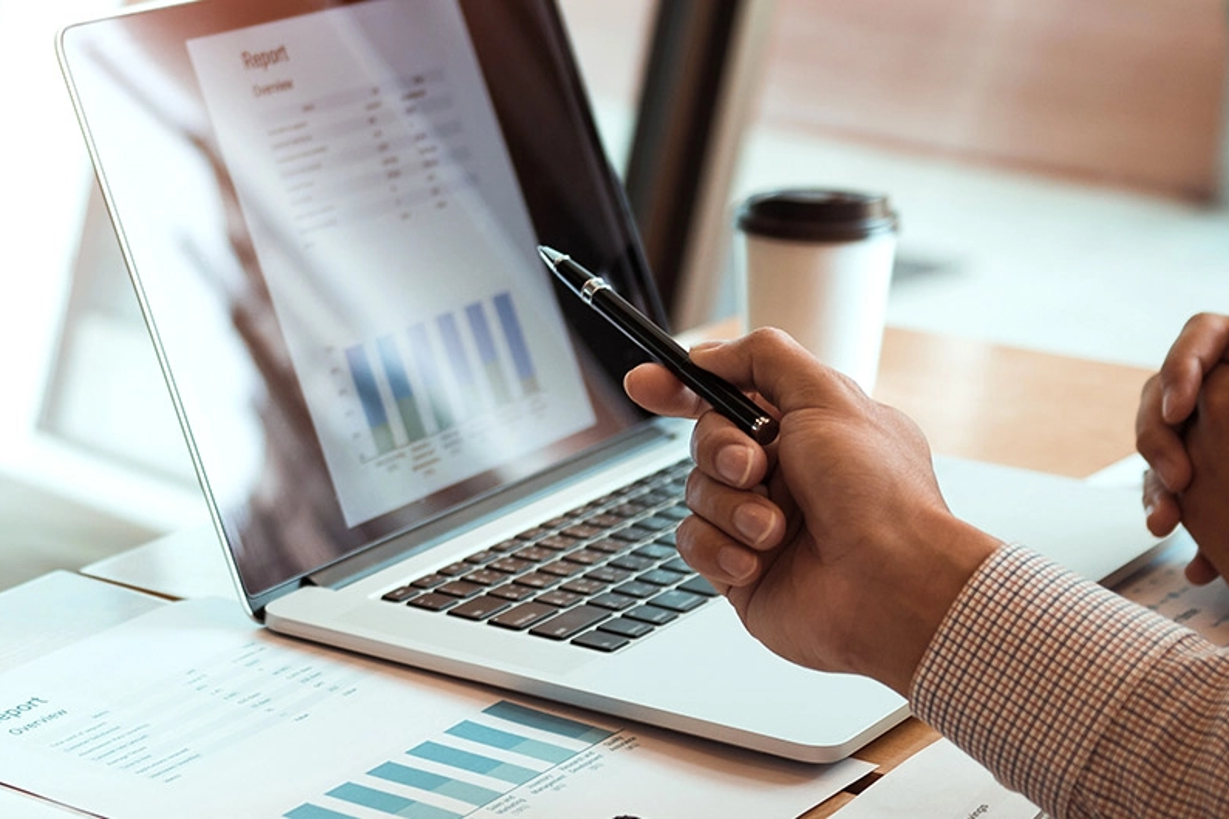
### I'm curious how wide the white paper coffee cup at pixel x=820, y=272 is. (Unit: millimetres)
I'd put it at 90 millimetres.

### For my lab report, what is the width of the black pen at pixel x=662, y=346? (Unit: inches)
I'd put it at 0.5 inches.

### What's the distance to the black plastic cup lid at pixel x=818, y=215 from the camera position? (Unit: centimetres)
It's roughly 142.5 centimetres from the lens.

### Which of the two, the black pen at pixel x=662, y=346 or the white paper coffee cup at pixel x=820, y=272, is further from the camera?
The more distant is the white paper coffee cup.

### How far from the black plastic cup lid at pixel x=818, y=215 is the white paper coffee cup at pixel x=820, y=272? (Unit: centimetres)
~3.2 centimetres

